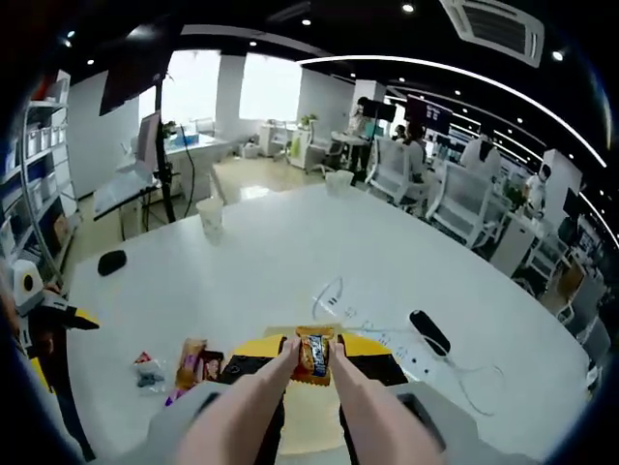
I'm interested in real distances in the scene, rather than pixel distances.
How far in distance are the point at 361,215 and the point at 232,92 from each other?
4.524 m

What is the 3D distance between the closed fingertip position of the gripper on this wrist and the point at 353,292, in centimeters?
30.5

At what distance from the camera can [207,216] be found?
480mm

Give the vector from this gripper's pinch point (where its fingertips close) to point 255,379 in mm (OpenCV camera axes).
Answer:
(-31, -8, -71)

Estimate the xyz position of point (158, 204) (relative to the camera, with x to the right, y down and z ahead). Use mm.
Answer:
(-2077, -471, 2127)

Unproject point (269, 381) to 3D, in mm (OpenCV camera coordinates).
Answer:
(-16, 52, 61)

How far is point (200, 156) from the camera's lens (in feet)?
5.718

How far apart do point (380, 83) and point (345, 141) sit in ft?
10.312

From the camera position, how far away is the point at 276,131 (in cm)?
398.1

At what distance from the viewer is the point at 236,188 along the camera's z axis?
267.6cm

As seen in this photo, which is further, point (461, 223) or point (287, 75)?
point (287, 75)

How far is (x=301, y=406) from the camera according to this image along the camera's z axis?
0.698 feet

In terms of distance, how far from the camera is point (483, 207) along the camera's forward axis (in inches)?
43.19

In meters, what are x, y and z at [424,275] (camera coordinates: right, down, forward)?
(0.298, 0.096, 0.489)

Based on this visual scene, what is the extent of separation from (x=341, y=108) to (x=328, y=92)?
26.81 inches

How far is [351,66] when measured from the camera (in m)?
3.773

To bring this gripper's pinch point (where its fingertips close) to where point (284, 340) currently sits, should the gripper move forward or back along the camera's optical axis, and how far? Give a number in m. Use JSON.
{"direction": "back", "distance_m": 0.026}

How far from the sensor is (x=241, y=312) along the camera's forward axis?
339 mm

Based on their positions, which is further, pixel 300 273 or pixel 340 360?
pixel 300 273

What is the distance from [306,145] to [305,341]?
3.771 meters

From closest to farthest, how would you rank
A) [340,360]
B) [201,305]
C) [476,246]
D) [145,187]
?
1. [340,360]
2. [201,305]
3. [145,187]
4. [476,246]

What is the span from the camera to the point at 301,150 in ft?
11.738

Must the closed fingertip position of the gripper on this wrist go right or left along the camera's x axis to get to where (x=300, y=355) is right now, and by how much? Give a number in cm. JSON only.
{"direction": "left", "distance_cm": 2.0}

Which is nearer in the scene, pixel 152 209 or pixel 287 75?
pixel 152 209

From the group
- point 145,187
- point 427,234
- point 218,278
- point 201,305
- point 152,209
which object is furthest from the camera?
point 152,209

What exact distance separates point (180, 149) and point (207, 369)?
6.901ft

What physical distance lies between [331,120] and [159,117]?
221.34 inches
